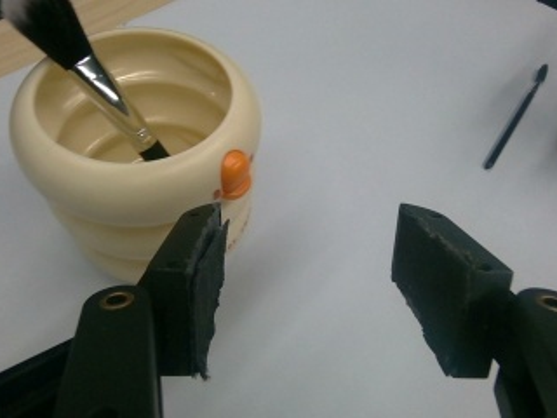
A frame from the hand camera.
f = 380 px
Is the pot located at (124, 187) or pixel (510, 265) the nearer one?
pot located at (124, 187)

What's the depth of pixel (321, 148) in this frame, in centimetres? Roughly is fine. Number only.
28

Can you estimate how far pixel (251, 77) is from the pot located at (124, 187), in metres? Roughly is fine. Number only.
0.21

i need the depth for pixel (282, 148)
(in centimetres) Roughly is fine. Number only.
28

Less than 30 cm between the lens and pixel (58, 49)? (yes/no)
Yes.

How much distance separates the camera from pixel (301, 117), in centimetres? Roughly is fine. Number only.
30

